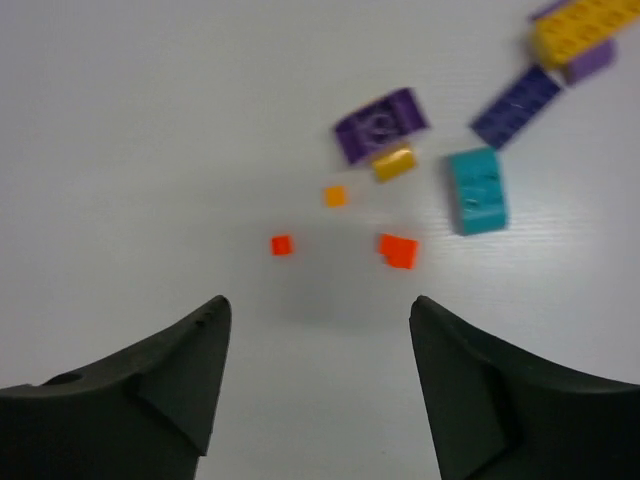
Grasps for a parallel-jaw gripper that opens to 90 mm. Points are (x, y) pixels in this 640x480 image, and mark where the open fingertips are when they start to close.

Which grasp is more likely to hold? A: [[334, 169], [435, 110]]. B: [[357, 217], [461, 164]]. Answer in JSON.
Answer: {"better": "A", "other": "misses"}

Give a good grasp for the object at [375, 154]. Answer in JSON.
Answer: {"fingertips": [[332, 153], [428, 105]]}

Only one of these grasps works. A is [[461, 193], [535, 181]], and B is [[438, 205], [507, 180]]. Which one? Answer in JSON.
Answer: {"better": "B", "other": "finger_hits_object"}

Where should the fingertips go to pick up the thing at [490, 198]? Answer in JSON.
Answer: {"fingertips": [[437, 199], [509, 186]]}

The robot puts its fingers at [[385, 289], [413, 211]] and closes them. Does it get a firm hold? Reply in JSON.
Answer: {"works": true}

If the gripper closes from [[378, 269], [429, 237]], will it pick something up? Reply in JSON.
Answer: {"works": true}

